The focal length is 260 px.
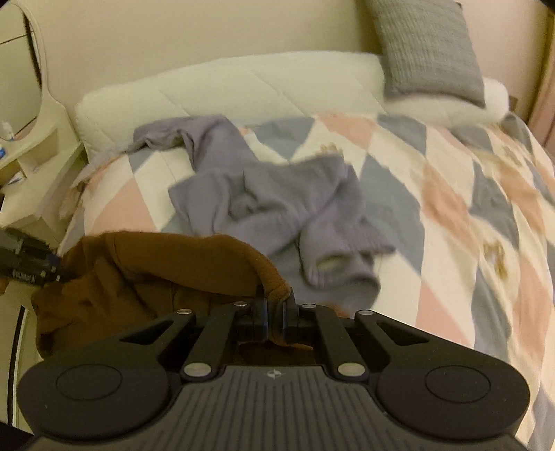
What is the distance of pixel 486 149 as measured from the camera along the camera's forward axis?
0.445 meters

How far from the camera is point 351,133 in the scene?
432 mm

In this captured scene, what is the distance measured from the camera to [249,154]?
1.347ft

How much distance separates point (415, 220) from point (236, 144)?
0.308 metres

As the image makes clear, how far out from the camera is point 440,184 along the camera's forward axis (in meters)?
0.378

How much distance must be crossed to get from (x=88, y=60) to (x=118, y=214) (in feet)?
1.747

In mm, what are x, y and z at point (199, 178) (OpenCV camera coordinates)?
(-111, -83, 348)

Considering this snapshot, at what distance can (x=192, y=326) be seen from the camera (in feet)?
0.276

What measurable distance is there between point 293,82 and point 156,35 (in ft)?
1.248

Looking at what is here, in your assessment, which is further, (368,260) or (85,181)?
(85,181)

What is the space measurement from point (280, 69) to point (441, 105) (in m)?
0.418

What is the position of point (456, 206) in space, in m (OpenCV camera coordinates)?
(0.294, -0.052, 0.360)

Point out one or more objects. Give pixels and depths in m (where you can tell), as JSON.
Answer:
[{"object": "white pillow", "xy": [225, 90], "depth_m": 0.471}, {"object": "cream nightstand", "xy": [31, 149]}, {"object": "crumpled grey garment", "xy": [271, 201], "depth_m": 0.312}, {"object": "grey cushion", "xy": [430, 49], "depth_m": 0.428}]

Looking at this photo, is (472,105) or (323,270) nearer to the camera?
(323,270)

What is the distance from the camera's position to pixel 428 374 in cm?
5.1

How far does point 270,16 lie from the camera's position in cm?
48.1

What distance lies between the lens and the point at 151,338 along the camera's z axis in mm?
75
